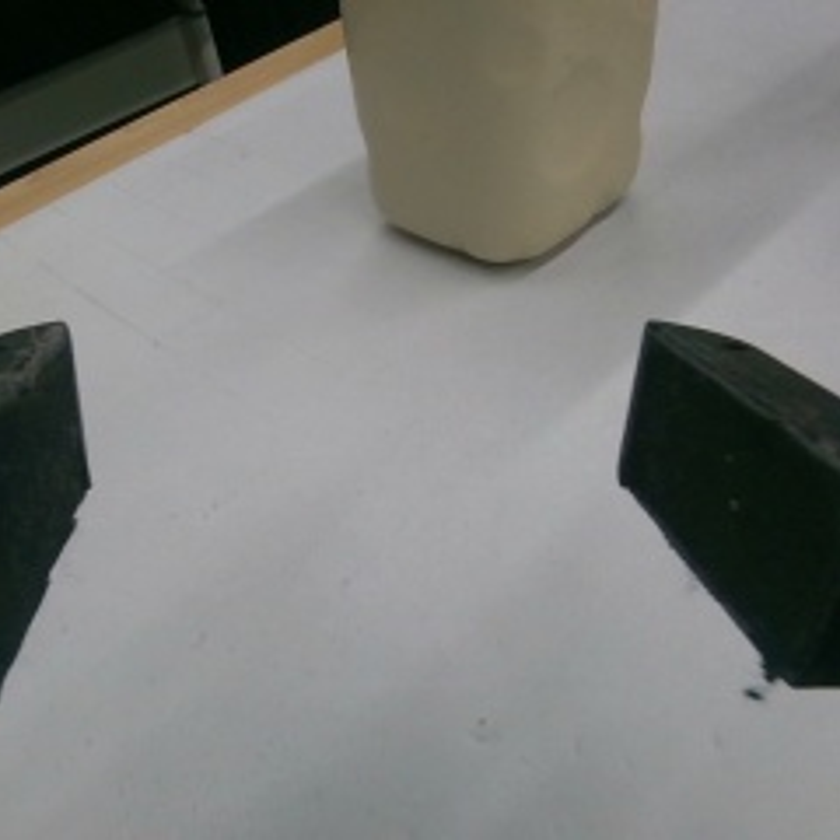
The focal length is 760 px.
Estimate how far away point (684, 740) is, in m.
0.15
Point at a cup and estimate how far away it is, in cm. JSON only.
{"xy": [502, 120], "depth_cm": 22.7}
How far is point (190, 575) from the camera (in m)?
0.20
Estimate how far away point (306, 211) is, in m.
0.33
